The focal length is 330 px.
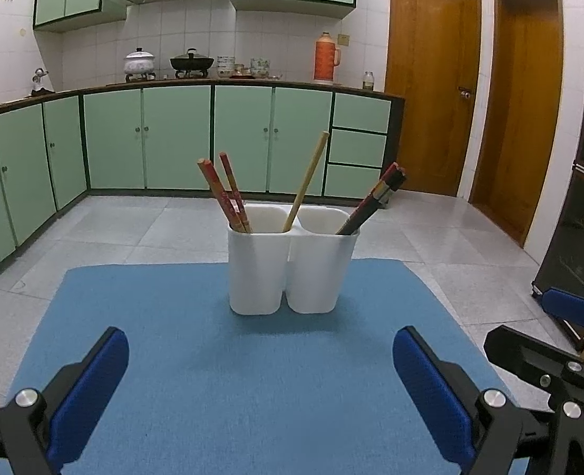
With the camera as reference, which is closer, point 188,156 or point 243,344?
point 243,344

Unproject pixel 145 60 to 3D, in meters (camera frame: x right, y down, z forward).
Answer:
(-0.975, -1.229, 1.821)

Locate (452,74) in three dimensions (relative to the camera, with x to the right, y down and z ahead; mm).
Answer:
(1393, -1365, 2256)

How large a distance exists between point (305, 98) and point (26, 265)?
5.903ft

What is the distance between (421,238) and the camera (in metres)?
1.862

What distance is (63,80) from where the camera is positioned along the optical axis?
2.021 meters

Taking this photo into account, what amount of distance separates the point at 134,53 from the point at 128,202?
42.05 inches

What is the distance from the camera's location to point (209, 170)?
0.898 feet

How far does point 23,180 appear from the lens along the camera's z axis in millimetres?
1229

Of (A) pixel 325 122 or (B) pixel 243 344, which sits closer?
(B) pixel 243 344

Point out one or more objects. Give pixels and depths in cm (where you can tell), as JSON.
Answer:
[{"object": "orange thermos", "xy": [325, 57], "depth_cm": 176.4}, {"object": "long pale wooden stick", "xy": [307, 181]}, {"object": "blue mat", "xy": [249, 414], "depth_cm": 26.8}, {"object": "white two-compartment utensil holder", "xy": [291, 263], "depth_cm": 37.3}]

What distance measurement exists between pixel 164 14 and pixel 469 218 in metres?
2.844

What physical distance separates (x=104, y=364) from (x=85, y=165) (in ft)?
7.683

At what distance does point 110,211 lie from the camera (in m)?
1.793

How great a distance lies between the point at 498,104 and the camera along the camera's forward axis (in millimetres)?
2197

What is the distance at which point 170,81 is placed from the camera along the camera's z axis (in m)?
1.723

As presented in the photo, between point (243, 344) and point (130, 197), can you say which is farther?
point (130, 197)

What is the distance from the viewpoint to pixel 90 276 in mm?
420
